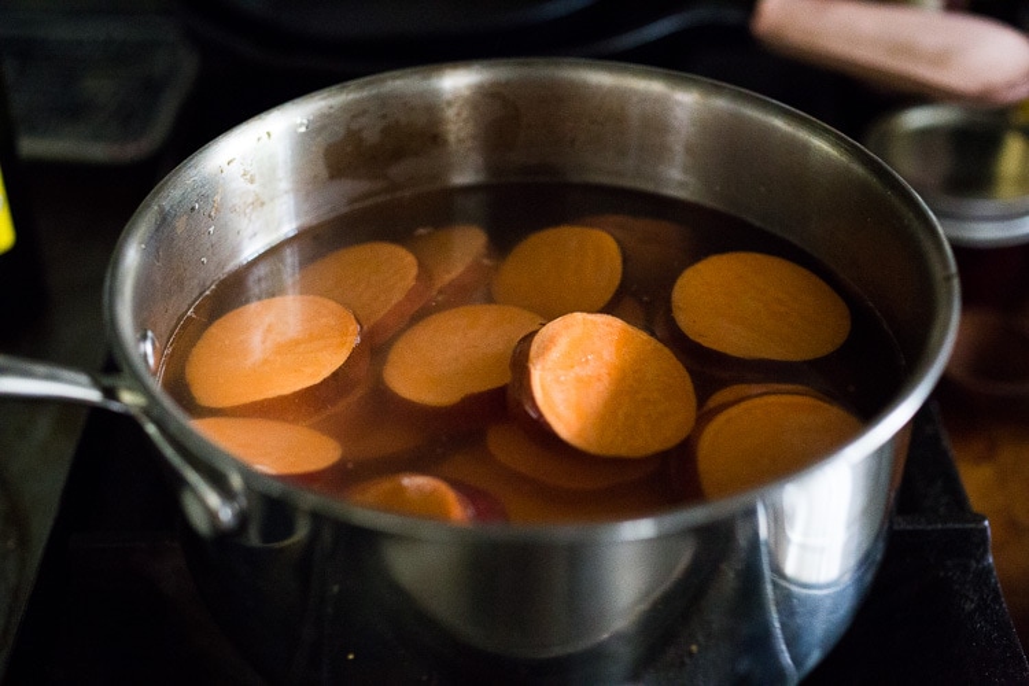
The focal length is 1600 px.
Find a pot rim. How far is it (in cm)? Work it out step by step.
Location: (537, 531)
Endpoints: (118, 360), (955, 305)
Size in pixels = sqrt((955 - 118)^2 + (360 - 305)^2) = 839 px
Actual size ≈ 21.3 cm
Depth = focal length * actual size / size in pixels = 1600 * 21.3 / 839 = 40.6 cm
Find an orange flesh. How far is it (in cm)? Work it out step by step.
Location: (759, 308)
Endpoints: (672, 291), (849, 325)
Size in pixels = sqrt((849 - 672)^2 + (325 - 291)^2) = 180 px
Actual size ≈ 5.9 cm
Depth = focal length * actual size / size in pixels = 1600 * 5.9 / 180 = 52.4 cm
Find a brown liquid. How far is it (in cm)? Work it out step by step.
Location: (645, 283)
Endpoints: (168, 349), (892, 343)
Size in pixels = sqrt((892 - 168)^2 + (349 - 343)^2) = 724 px
Actual size ≈ 23.0 cm
Depth = focal length * actual size / size in pixels = 1600 * 23.0 / 724 = 50.8 cm
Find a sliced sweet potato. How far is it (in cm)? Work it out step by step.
Location: (548, 497)
Endpoints: (432, 469), (668, 505)
Size in pixels = sqrt((668 - 432)^2 + (505 - 469)^2) = 239 px
Actual size ≈ 6.8 cm
Depth = focal length * actual size / size in pixels = 1600 * 6.8 / 239 = 45.5 cm
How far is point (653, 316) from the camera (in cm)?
52.2
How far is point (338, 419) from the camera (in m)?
0.490
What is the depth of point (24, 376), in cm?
40.7
